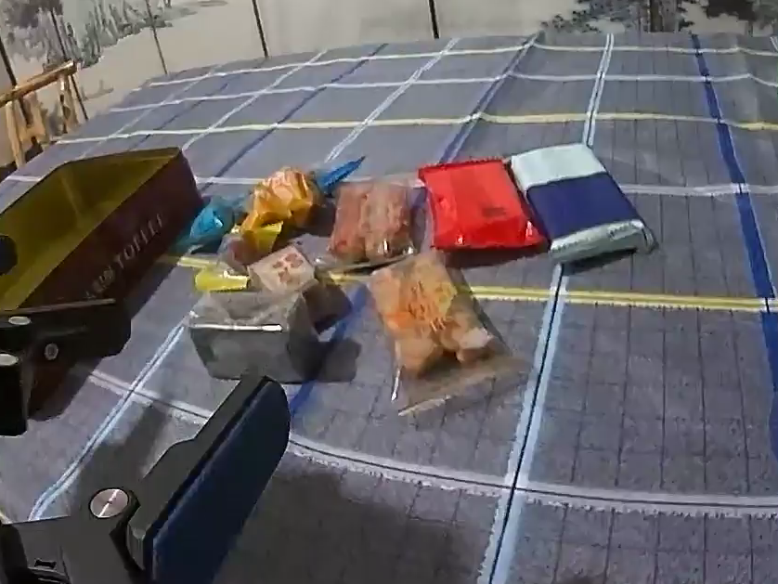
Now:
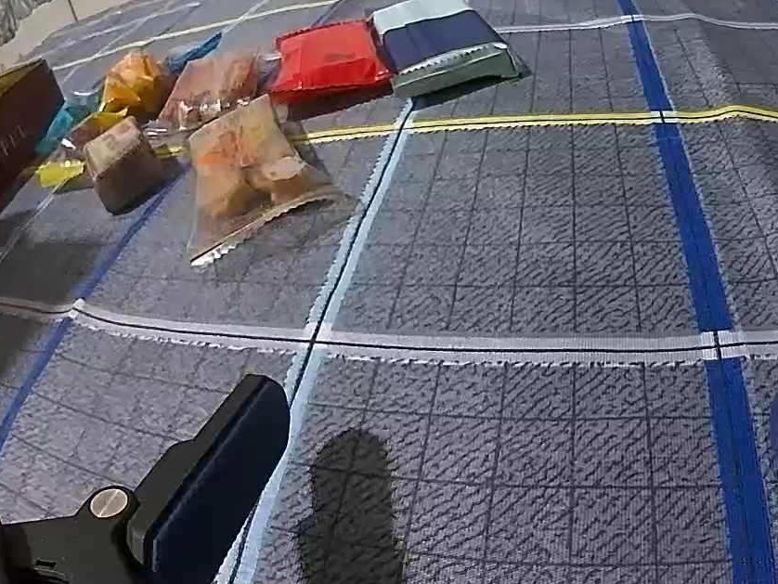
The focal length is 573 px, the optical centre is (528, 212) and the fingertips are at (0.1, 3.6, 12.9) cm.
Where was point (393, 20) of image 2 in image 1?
[534, 174]
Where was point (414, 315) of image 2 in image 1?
[591, 472]
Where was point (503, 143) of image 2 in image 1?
[644, 322]
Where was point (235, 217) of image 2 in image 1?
[429, 374]
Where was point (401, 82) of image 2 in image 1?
[556, 252]
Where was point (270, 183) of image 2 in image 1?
[460, 348]
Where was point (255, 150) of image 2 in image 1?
[443, 315]
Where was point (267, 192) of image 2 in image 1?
[454, 353]
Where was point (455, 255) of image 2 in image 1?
[617, 425]
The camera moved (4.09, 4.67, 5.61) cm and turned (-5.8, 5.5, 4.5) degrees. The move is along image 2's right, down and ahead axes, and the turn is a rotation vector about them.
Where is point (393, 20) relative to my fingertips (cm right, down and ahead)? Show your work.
Same point in image 1: (534, 174)
Lens distortion: too large to triangulate
Depth ~ 30.0 cm
Right of the camera ~ -7.5 cm
Down from the camera ~ -10.7 cm
Offset = (right, down, depth) - fingertips = (-7.5, -10.7, 30.0) - (0.1, 3.6, 12.9) = (-7.6, -14.3, 17.1) cm
Would closing now pinch that exact spot? no
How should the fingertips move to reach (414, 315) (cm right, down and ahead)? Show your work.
Same point in image 1: (591, 472)
Lens distortion: too large to triangulate
Depth ~ 14.8 cm
Right of the camera = (x - centre x) * depth / focal length = (414 - 528) * 14.8 / 573 = -2.9 cm
Down from the camera = (y - centre y) * depth / focal length = (315 - 212) * 14.8 / 573 = 2.7 cm
Offset = (right, down, depth) - fingertips = (-2.9, 2.7, 14.8) - (0.1, 3.6, 12.9) = (-3.0, -0.9, 1.9) cm
Would closing now pinch that exact spot? no
